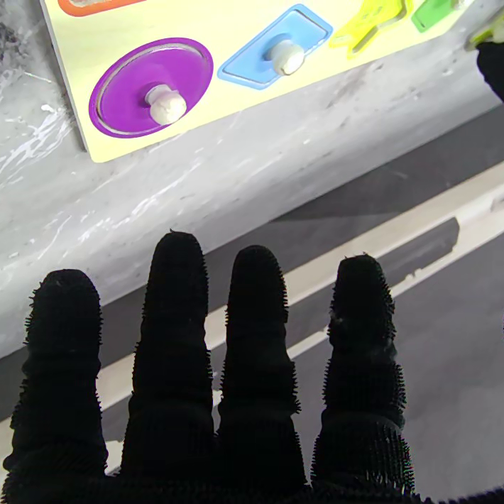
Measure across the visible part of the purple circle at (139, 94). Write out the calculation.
True size ~ 4.9 cm
Endpoints: (95, 127), (205, 48)
Size in the image = sqrt((205 - 95)**2 + (127 - 48)**2) = 135 px
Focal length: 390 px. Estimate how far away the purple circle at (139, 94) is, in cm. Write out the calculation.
Distance from the camera = focal length * true size / size in the image = 390 * 4.9 / 135 = 14.2 cm
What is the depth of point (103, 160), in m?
0.17
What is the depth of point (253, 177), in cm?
31.8
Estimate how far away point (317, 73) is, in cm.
19.7
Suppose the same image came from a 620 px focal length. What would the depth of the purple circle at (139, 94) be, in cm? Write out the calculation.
Distance from the camera = focal length * true size / size in the image = 620 * 4.9 / 135 = 22.5 cm
